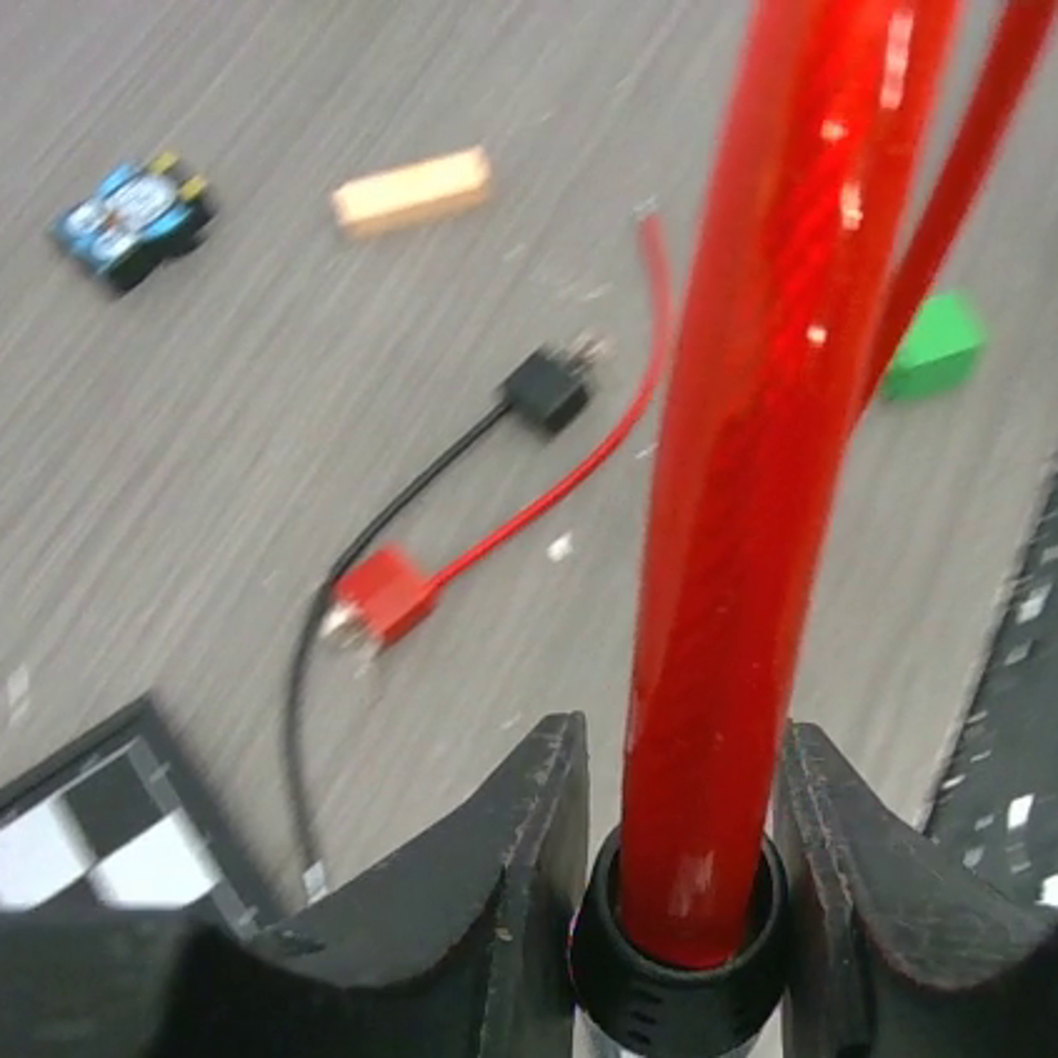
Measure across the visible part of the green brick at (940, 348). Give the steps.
Actual size ~ 4.8 cm
Edges: (916, 397), (964, 301)
Size in the image = sqrt((964 - 916)**2 + (397 - 301)**2) = 107 px
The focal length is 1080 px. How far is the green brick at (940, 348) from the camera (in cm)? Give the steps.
Distance = focal length * actual size / size in the image = 1080 * 4.8 / 107 = 48.4 cm
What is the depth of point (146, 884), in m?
0.41
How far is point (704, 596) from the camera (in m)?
0.08
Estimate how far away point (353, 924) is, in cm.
7.6
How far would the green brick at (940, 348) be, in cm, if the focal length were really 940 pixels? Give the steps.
Distance = focal length * actual size / size in the image = 940 * 4.8 / 107 = 42.2 cm
